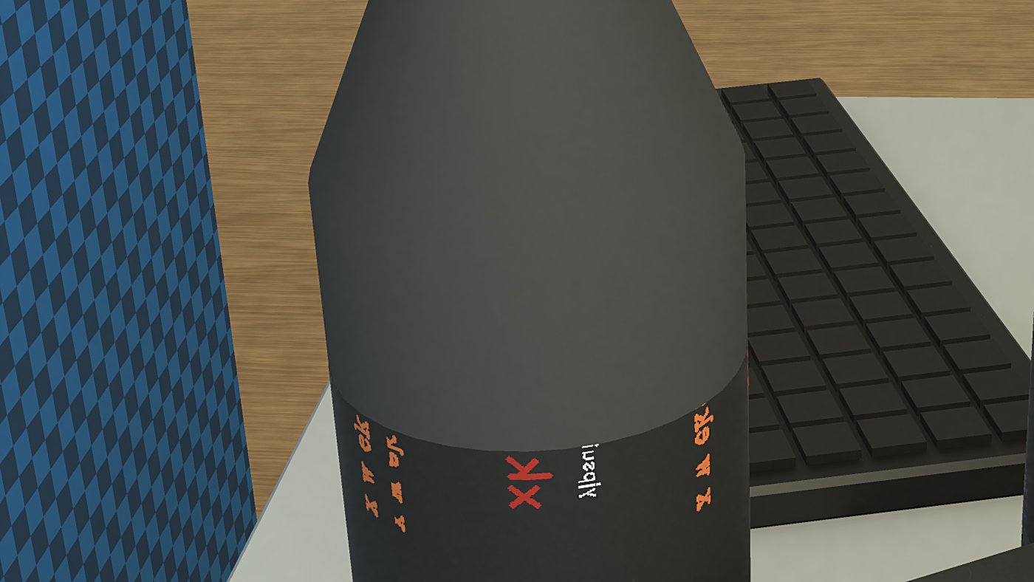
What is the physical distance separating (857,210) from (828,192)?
18 mm

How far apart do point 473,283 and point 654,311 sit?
0.101 feet

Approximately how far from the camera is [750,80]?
3.09 metres

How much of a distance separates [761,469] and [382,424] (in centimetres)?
25.4

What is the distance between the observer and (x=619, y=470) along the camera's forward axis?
35.6 centimetres

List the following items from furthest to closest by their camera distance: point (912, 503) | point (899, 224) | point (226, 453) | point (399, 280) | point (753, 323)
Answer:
point (226, 453) → point (899, 224) → point (753, 323) → point (912, 503) → point (399, 280)

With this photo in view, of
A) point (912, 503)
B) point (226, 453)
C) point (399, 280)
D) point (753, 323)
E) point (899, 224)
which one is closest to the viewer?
point (399, 280)

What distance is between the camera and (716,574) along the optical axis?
38.0 centimetres

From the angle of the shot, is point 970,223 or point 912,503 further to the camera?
point 970,223

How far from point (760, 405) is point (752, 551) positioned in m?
0.05

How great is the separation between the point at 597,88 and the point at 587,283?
31mm

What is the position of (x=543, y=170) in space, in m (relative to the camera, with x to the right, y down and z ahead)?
(0.004, -0.019, 0.334)

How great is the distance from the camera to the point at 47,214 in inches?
30.77

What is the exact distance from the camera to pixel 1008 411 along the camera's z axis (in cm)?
61.3

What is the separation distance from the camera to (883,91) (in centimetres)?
302.7

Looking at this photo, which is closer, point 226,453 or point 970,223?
point 970,223

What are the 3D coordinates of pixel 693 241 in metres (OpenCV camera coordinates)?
(0.029, -0.008, 0.347)

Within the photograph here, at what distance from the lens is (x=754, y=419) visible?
0.62 meters

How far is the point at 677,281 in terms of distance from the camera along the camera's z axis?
0.35 metres

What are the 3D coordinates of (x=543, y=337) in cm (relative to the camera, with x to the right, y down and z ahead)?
(0.4, 0.7, 34.2)

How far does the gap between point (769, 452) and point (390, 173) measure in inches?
11.09

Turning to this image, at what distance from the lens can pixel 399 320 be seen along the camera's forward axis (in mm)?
348
